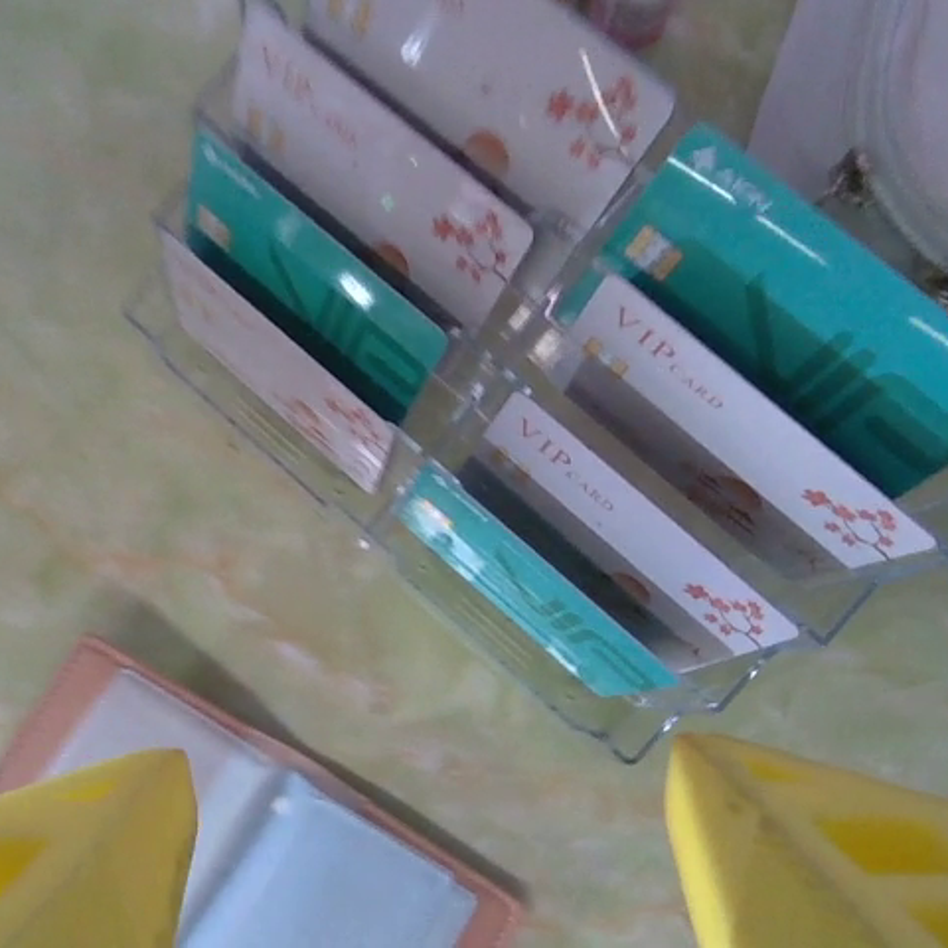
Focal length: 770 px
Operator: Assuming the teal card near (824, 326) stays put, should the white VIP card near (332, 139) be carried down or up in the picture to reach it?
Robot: down
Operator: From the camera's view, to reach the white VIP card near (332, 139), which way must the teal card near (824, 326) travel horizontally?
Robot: left
